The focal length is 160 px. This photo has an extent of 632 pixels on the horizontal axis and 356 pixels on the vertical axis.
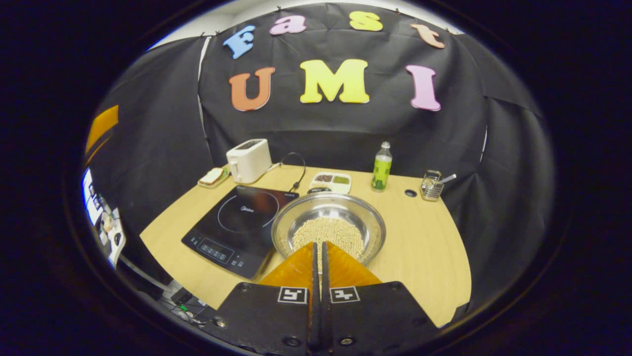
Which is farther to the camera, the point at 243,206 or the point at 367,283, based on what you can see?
the point at 243,206

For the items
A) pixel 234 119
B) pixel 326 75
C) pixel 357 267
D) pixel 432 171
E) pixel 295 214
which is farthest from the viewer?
pixel 234 119

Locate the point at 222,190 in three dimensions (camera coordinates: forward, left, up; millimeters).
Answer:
(607, 414, -41)

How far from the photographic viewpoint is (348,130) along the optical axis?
771 millimetres

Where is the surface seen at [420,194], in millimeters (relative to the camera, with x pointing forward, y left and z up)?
(559, -432, -56)

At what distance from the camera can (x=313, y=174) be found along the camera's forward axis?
2.450 ft

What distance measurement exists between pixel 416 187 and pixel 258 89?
3.275 ft

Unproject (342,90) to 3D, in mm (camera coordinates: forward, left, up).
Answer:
(663, -126, 520)

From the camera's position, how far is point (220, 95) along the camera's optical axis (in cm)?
71.2

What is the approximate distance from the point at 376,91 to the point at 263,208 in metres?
0.77

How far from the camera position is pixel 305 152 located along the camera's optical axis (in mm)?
895

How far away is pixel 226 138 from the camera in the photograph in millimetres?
923

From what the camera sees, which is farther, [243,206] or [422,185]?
[422,185]

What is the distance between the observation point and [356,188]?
62.9 centimetres

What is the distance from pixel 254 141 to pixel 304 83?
0.44 meters

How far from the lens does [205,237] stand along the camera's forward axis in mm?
329

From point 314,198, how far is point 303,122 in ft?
1.77

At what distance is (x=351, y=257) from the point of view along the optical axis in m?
0.11

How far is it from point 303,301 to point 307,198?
0.41m

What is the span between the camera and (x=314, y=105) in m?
0.74

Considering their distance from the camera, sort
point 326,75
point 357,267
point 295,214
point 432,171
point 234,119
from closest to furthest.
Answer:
point 357,267
point 295,214
point 432,171
point 326,75
point 234,119

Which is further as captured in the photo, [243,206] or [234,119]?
[234,119]

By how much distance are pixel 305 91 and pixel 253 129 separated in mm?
404
